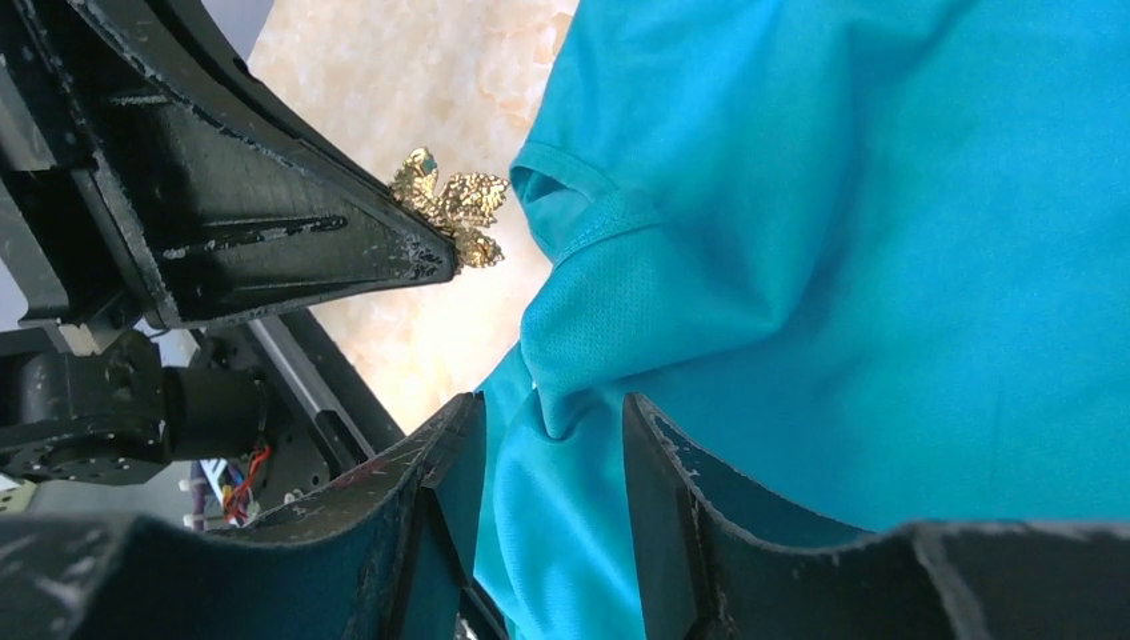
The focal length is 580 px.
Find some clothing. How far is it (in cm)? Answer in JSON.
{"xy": [821, 176], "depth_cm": 20.3}
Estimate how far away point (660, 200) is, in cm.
24.9
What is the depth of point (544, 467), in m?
0.20
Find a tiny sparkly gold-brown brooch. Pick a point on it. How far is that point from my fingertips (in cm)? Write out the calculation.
Where the fingertips would meet: pixel (549, 403), depth ≈ 14.9 cm
Tiny sparkly gold-brown brooch: pixel (457, 207), depth ≈ 17.9 cm
Ahead = object depth - fingertip depth = 17.9 - 14.9 = 3.0 cm
Right of the fingertips ≈ -2.9 cm
Down from the fingertips ≈ -5.7 cm
Distance = √(ahead² + right² + down²) = √(3.0² + (-2.9)² + (-5.7)²) = 7.1 cm
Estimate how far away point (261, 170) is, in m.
0.16
